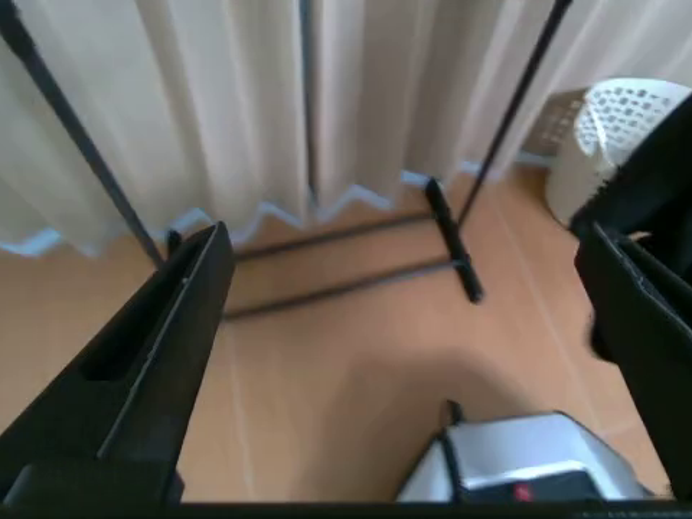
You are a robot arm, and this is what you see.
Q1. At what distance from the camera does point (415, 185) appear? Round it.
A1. Maybe 146 cm.

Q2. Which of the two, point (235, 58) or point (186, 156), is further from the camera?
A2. It's point (186, 156).

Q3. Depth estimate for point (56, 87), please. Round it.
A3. Maybe 64 cm.

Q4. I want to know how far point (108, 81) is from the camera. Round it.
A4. About 89 cm.

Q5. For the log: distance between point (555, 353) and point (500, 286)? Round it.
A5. ~23 cm

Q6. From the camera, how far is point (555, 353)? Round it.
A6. 122 cm or so.

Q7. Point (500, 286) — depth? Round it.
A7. Roughly 131 cm from the viewpoint.

